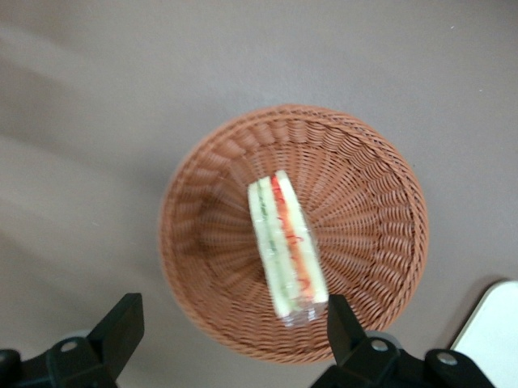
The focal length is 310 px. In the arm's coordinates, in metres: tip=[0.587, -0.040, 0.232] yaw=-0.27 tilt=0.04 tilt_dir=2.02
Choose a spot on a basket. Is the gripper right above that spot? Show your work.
Basket: pixel (202, 234)
Going straight down, the gripper lands at: (252, 228)
Error right in the picture ≈ -0.064 m
Error up in the picture ≈ -0.022 m
Picture right, in the arm's axes = (cos(yaw), sin(yaw)) = (cos(-0.27), sin(-0.27)) = (0.964, -0.267)
Picture up, in the arm's axes = (-sin(yaw), cos(yaw)) = (0.267, 0.964)
Move = error right · picture right + error up · picture up = -0.064 · (0.964, -0.267) + (-0.022) · (0.267, 0.964) = (-0.068, -0.004) m
Goal = tip + move = (0.587, -0.040) + (-0.068, -0.004) = (0.519, -0.044) m
Distance to move = √((-0.068)² + (-0.004)²) = 0.068 m
Lined up (within 0.02 m)? 0.068 ≥ 0.02, so no
